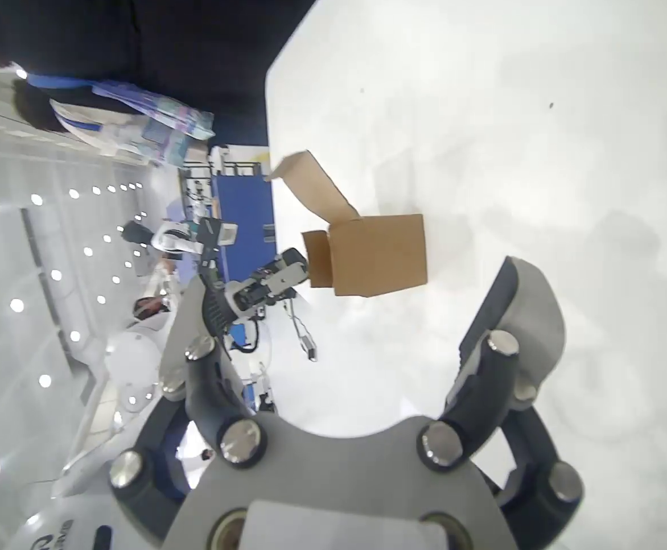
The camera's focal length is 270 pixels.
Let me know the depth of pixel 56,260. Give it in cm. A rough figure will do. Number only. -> 437
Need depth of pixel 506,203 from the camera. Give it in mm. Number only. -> 209
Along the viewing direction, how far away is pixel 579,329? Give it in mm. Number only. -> 179
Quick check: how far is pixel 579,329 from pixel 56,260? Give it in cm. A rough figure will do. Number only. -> 637
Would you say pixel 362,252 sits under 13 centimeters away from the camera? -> no
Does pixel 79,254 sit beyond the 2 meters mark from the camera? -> yes
